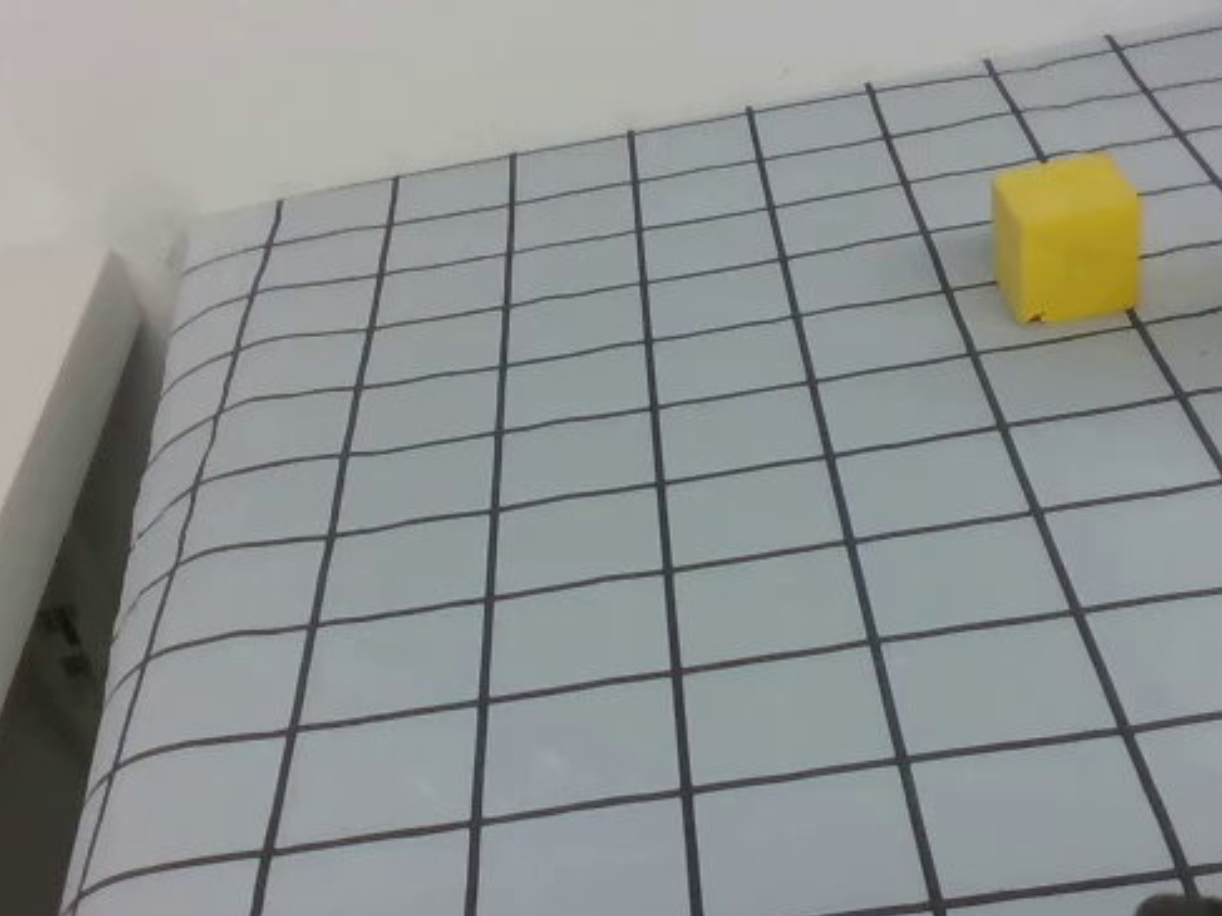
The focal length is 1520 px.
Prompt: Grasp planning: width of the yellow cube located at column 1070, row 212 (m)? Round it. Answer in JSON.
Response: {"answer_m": 0.04}

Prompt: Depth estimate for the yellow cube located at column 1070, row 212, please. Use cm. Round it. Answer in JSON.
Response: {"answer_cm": 45}

